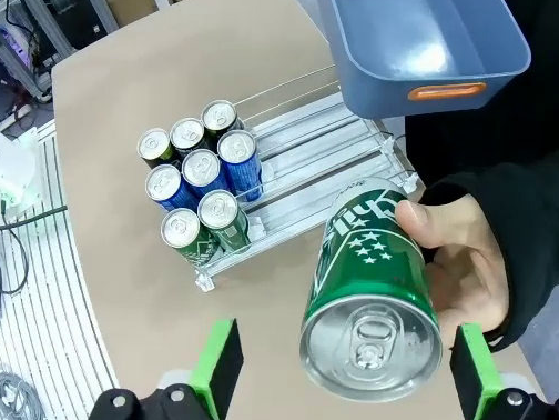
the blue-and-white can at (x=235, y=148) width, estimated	44 millimetres
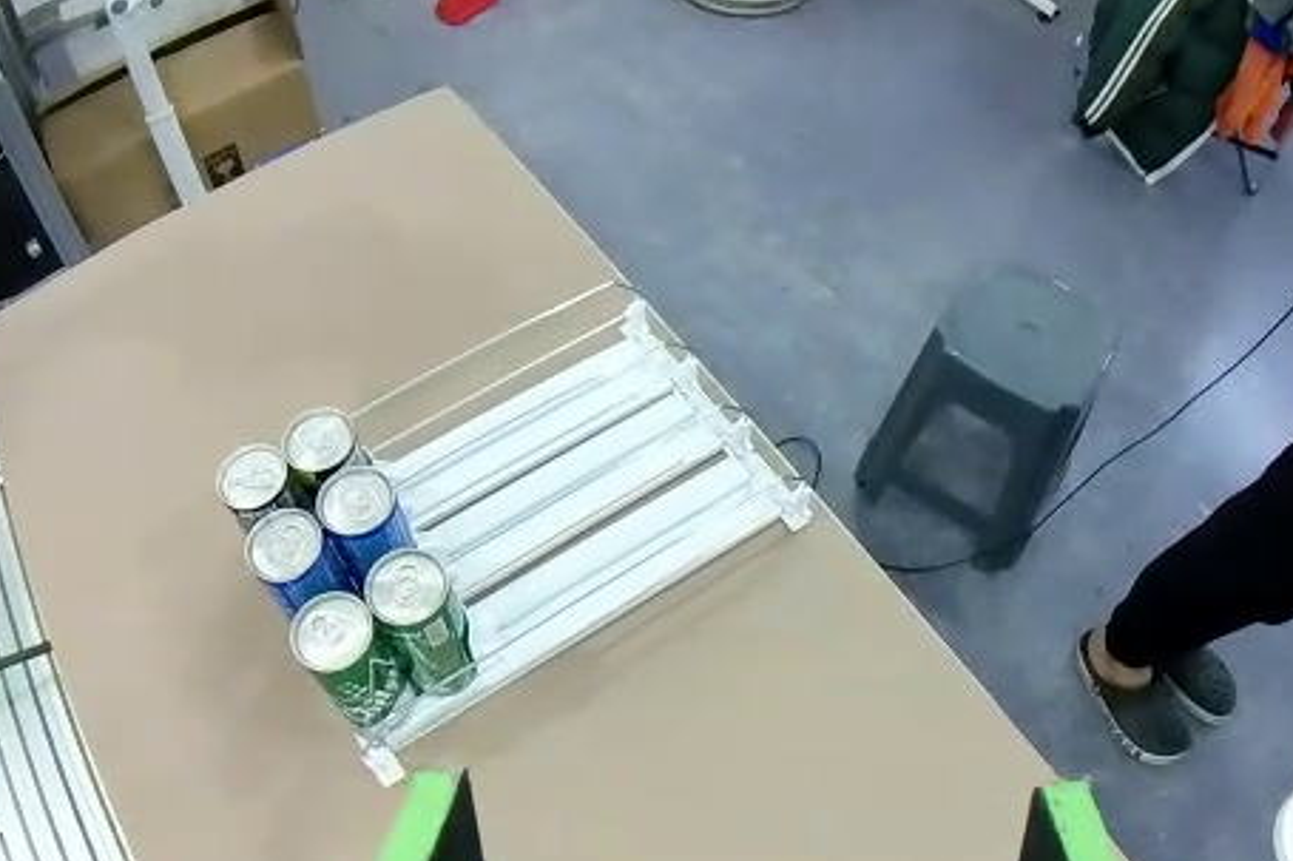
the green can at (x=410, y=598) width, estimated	48 millimetres
